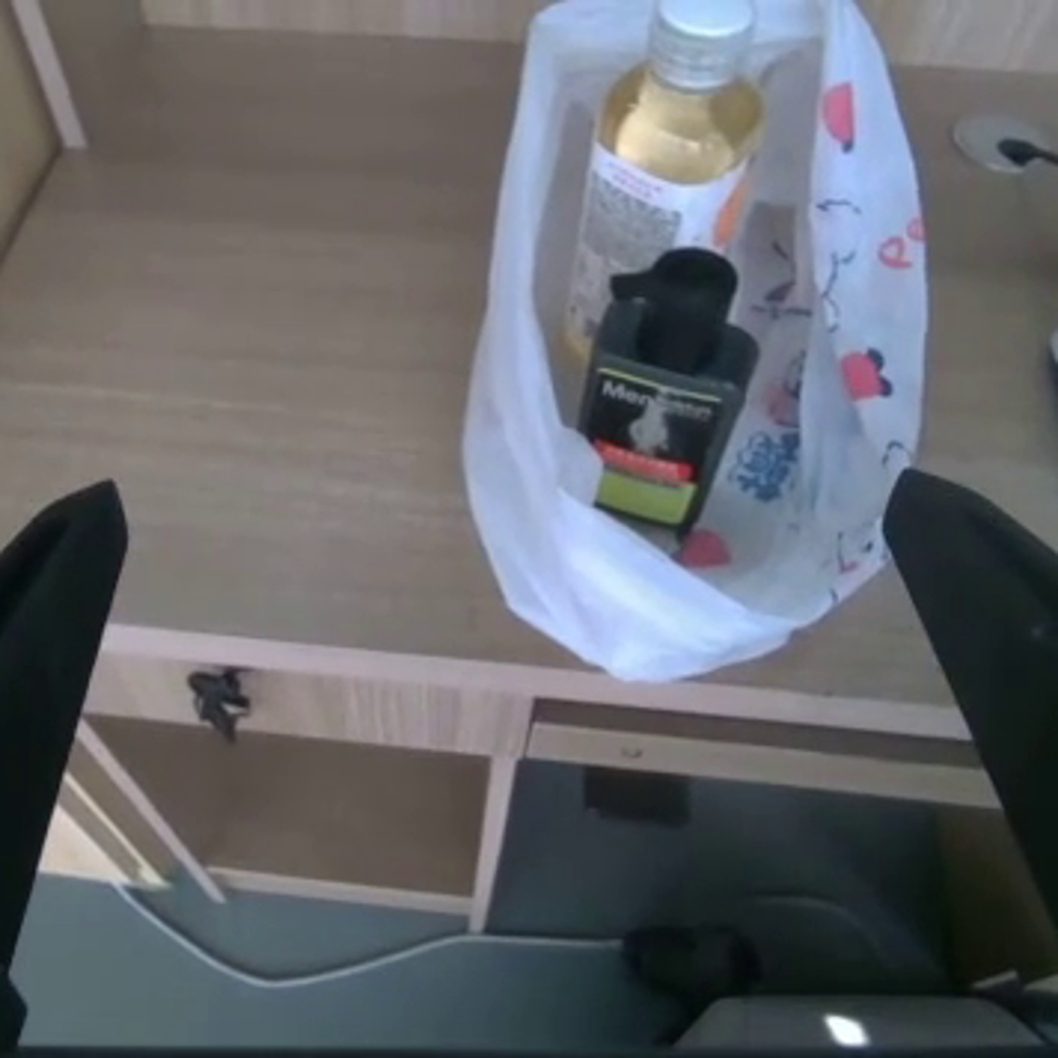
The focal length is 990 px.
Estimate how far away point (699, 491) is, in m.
0.44
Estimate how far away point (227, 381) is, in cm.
52.0
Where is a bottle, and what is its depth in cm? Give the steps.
Pixel: (685, 114)
Endpoints: (590, 175), (743, 203)
Span in the image = sqrt((743 - 590)^2 + (203 - 175)^2) = 156 px
Real span: about 6.7 cm
Distance = focal length * real span / span in the image = 990 * 6.7 / 156 = 42.5 cm
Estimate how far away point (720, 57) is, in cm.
38.1
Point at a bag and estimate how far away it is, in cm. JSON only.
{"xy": [658, 613], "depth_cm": 35.9}
